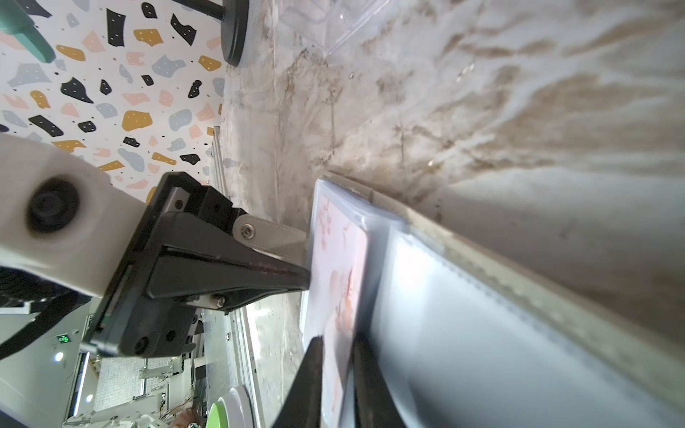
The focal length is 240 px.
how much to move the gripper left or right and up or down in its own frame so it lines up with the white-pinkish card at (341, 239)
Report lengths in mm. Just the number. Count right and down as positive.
(1, -35)
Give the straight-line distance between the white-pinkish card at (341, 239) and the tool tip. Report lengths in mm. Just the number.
40
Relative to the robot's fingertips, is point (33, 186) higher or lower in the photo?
higher
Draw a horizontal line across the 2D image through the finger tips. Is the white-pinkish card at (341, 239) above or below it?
above
